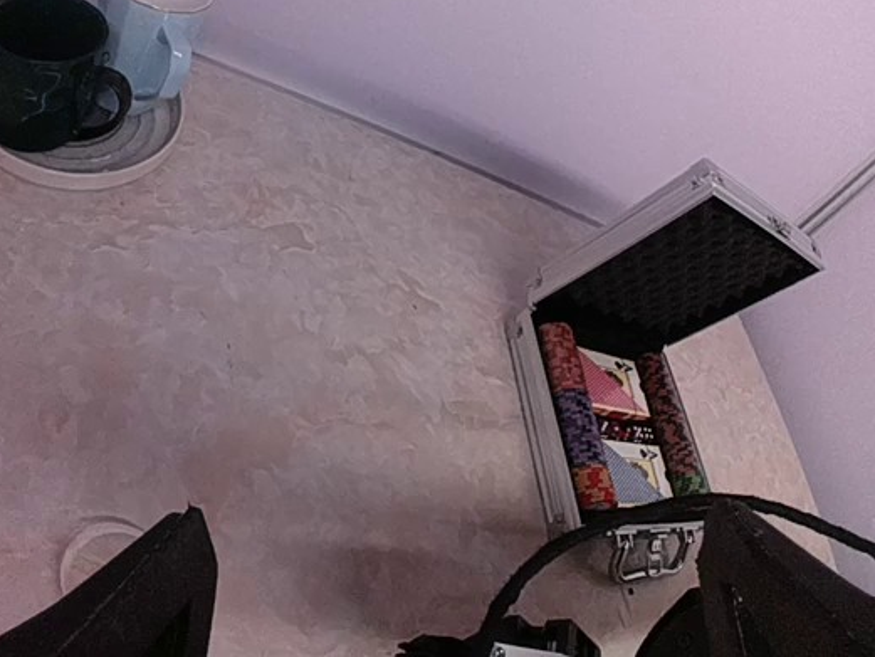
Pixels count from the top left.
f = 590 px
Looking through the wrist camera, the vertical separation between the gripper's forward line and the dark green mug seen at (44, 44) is 74 mm up.
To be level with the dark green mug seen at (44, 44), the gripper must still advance 316 mm.
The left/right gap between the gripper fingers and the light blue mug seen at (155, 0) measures 210 mm left.
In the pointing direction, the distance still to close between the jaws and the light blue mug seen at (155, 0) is 349 mm.
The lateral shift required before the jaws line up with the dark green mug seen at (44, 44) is 293 mm left.
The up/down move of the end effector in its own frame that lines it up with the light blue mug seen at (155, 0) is 91 mm up.
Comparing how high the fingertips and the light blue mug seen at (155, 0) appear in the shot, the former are lower.
